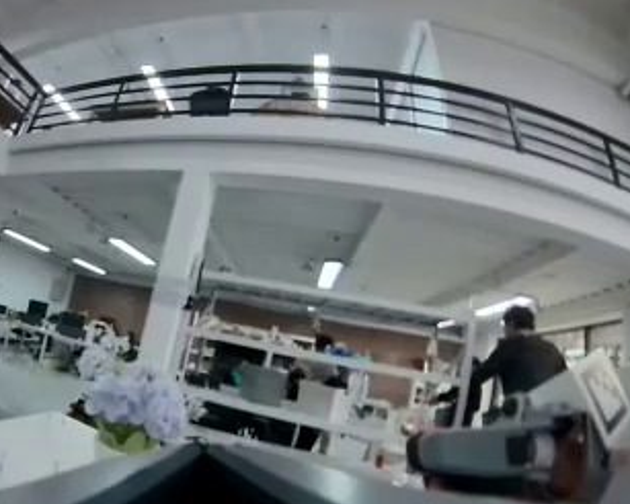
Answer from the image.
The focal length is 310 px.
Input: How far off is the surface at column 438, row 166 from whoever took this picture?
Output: ~101.1 inches.
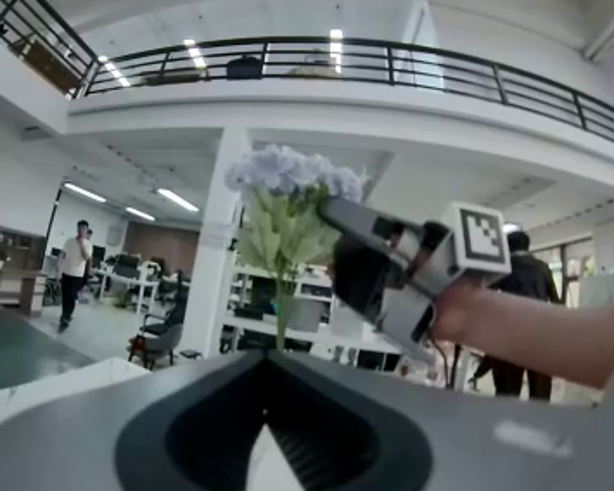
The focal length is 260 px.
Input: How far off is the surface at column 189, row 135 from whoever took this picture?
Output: ~90.0 inches.
